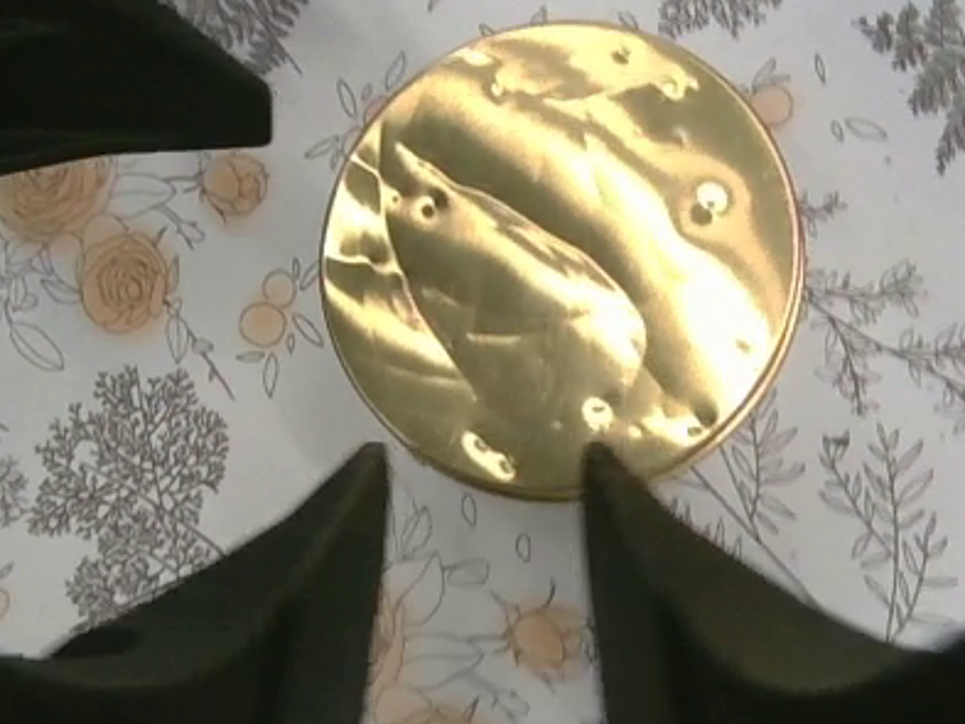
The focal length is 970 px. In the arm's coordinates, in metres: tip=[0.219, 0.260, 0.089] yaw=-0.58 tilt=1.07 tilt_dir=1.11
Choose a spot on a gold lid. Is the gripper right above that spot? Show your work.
Gold lid: pixel (565, 231)
Where the gripper would land: (495, 466)
Error right in the picture ≈ 0.013 m
Error up in the picture ≈ 0.039 m
Picture right, in the arm's axes = (cos(yaw), sin(yaw)) = (cos(-0.58), sin(-0.58)) = (0.836, -0.548)
Picture up, in the arm's axes = (-sin(yaw), cos(yaw)) = (0.548, 0.836)
Move = error right × picture right + error up × picture up = 0.013 × (0.836, -0.548) + 0.039 × (0.548, 0.836) = (0.032, 0.025) m
Goal = tip + move = (0.219, 0.260) + (0.032, 0.025) = (0.251, 0.285) m
Length of the move = √(0.032² + 0.025²) = 0.041 m
Lined up (within 0.02 m)? 0.041 ≥ 0.02, so no
